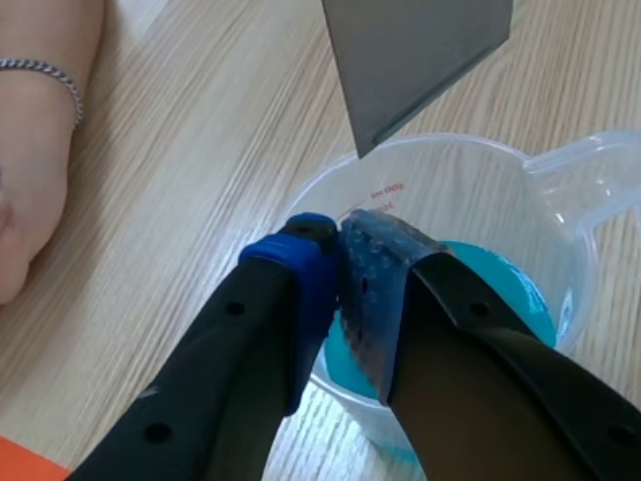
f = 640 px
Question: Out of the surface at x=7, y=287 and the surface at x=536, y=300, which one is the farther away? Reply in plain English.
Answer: The surface at x=7, y=287 is farther.

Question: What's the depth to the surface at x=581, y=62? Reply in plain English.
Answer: I'd say 323 mm.

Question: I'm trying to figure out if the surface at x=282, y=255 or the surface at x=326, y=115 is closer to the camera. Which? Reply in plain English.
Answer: Closer: the surface at x=282, y=255

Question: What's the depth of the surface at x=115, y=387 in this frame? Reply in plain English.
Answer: Somewhere near 283 mm.

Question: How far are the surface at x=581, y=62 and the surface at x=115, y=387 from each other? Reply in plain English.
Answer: I get 275 mm.

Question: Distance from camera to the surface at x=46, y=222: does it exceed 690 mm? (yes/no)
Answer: No.

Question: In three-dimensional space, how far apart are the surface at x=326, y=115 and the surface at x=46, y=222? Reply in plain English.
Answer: Just about 156 mm.

